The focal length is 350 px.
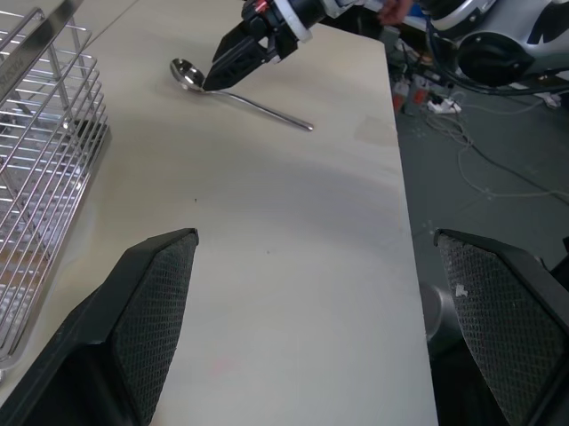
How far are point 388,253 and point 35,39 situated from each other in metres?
0.289

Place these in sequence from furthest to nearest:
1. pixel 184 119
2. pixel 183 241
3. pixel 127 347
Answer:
1. pixel 184 119
2. pixel 183 241
3. pixel 127 347

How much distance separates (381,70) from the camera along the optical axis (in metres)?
0.558

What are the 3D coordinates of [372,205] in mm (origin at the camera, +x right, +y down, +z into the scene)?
(88, -10, 352)

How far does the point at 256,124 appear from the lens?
0.385 meters

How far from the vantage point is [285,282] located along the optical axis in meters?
0.273

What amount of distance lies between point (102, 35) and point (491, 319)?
50.1 centimetres

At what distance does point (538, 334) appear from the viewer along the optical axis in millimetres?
63

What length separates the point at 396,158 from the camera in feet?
1.355

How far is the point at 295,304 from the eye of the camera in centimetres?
26.3

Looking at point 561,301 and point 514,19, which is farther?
point 514,19

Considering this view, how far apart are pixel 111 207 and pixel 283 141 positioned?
185mm

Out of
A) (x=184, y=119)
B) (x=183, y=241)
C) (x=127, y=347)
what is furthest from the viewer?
(x=184, y=119)

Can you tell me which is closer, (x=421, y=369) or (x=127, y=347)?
(x=127, y=347)

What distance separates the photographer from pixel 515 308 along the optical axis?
0.069 m

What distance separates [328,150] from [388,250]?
0.442 feet

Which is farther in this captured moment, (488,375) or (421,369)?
(421,369)

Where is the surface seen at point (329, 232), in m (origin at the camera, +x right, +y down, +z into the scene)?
(0.040, 0.015, 0.316)

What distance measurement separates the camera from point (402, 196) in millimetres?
372

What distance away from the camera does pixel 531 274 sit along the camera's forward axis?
70 millimetres

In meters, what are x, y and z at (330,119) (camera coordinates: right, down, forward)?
(0.056, -0.118, 0.429)

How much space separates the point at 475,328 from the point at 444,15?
32.6 centimetres

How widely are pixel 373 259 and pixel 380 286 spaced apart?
0.026m
